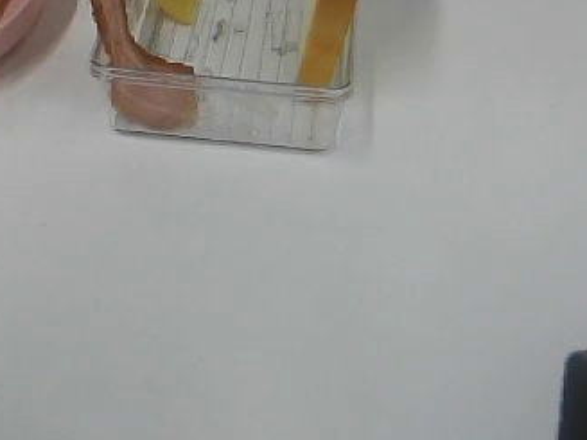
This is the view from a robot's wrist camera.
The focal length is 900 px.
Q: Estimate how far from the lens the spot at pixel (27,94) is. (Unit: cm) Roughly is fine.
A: Around 49 centimetres.
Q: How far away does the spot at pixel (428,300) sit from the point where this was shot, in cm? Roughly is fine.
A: 43 centimetres.
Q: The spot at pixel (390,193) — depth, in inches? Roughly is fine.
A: About 18 inches from the camera.
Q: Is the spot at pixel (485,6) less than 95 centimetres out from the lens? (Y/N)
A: Y
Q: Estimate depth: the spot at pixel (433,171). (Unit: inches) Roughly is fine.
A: Maybe 19 inches.
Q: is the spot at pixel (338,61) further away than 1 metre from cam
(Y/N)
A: N
